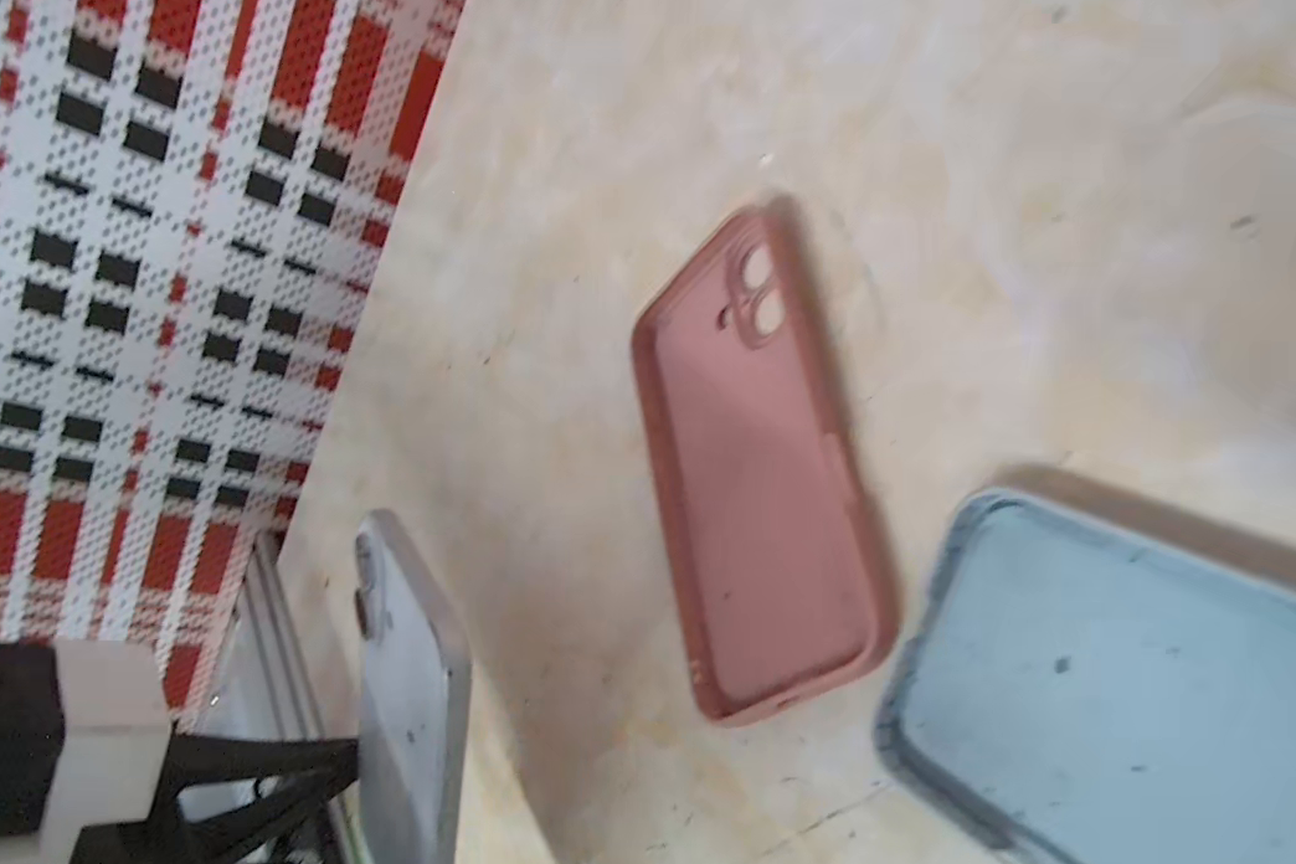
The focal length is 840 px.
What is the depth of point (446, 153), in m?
0.492
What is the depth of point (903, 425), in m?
0.231
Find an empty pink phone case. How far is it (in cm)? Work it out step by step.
Position in the image: (761, 484)
Endpoints: (712, 236), (808, 698)
Size in pixels = √((808 − 712)² + (698 − 236)²) = 472 px
True size ≈ 15.8 cm
Depth = focal length × true size ÷ size in pixels = 840 × 15.8 ÷ 472 = 28.1 cm
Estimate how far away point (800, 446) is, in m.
0.258
